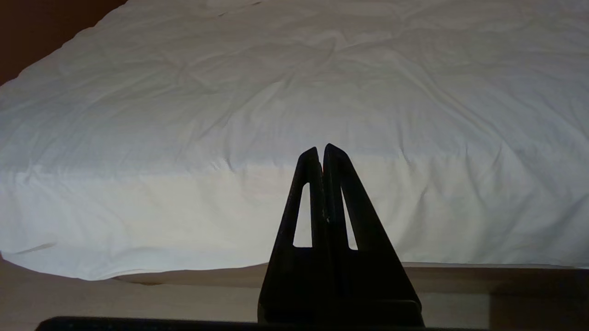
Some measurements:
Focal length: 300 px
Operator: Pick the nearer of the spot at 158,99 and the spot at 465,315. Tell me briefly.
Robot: The spot at 158,99 sits closer.
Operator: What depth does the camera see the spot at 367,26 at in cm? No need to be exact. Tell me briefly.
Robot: 60 cm, roughly.
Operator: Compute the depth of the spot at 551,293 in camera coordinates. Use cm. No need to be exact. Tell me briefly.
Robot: Maybe 63 cm.
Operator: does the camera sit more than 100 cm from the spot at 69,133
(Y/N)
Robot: N.
